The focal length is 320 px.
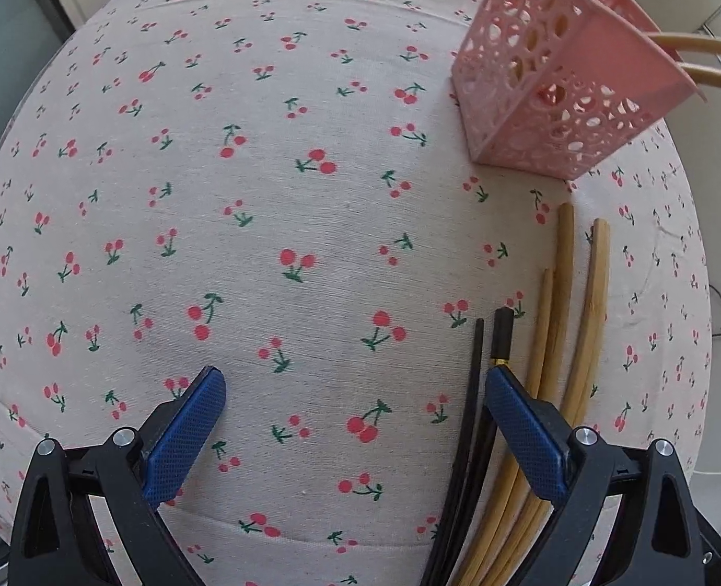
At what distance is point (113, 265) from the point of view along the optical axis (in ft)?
0.36

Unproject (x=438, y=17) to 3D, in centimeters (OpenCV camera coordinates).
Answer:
(5.5, -18.8, 15.6)

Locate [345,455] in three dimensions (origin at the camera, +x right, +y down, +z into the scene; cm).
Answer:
(-0.6, 6.3, 11.4)

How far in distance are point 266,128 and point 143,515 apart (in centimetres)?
14.7

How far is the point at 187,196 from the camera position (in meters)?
0.12

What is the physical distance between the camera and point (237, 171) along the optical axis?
124 millimetres

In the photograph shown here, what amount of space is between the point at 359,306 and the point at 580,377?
112mm

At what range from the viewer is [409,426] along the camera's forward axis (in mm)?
118

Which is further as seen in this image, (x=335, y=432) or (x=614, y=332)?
(x=614, y=332)

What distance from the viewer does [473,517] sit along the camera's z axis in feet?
0.38

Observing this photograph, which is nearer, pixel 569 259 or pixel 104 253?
pixel 104 253

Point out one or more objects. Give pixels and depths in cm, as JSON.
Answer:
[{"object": "bamboo sticks", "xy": [555, 337], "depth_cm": 12.9}]

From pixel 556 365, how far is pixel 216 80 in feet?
0.72

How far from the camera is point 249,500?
0.346 ft

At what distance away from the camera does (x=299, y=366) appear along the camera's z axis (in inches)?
4.59

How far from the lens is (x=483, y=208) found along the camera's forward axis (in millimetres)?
136

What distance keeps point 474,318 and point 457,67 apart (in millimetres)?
132
